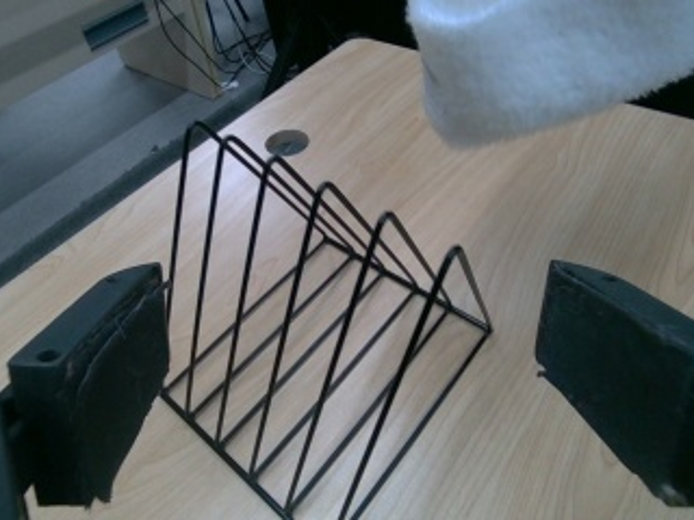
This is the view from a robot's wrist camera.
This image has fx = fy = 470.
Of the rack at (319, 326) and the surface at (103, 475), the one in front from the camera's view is the surface at (103, 475).
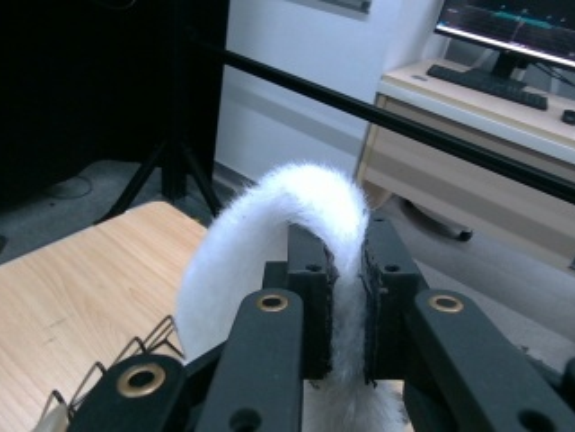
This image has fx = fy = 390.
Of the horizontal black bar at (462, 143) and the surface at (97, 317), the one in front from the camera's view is the surface at (97, 317).
